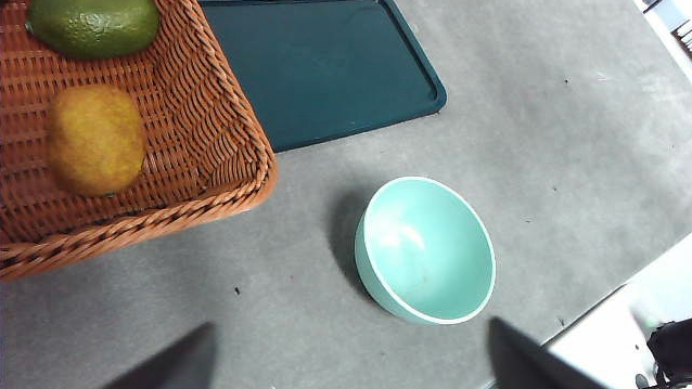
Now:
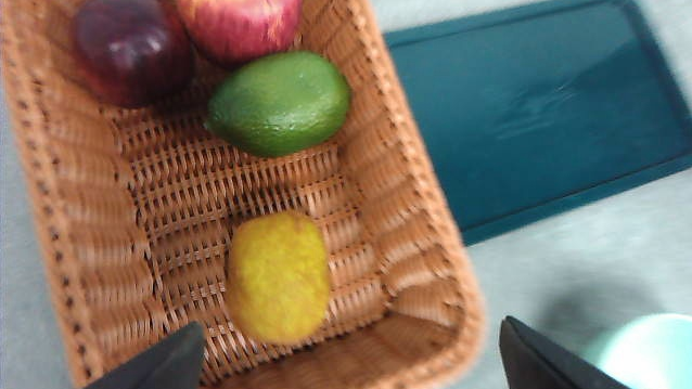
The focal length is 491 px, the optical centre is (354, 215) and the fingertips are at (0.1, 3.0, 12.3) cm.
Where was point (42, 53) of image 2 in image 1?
out of view
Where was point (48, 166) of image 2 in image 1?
out of view
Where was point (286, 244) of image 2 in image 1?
[102, 101]
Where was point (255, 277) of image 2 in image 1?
[73, 124]
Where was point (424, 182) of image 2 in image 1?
[225, 72]
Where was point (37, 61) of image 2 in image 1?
out of view
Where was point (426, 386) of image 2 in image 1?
[229, 210]
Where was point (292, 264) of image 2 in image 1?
[108, 117]
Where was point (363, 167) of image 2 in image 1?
[175, 75]
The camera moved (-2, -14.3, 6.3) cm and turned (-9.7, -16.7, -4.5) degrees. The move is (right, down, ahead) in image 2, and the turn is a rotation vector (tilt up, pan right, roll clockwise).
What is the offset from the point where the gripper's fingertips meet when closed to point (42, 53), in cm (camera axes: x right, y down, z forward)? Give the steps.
Match in image 1: out of view, so can't triangulate
Depth ≈ 25.6 cm
Right of the camera ≈ -16.1 cm
Down from the camera ≈ -8.4 cm
Offset = (right, down, depth) - fingertips = (-16.1, -8.4, 25.6) - (0.1, 3.0, 12.3) = (-16.2, -11.4, 13.3) cm
Between the fingers? no
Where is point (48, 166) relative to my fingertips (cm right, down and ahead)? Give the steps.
Match in image 1: out of view, so can't triangulate
Depth ≈ 23.5 cm
Right of the camera ≈ -14.5 cm
Down from the camera ≈ -2.3 cm
Offset = (right, down, depth) - fingertips = (-14.5, -2.3, 23.5) - (0.1, 3.0, 12.3) = (-14.6, -5.3, 11.2) cm
Between the fingers? no
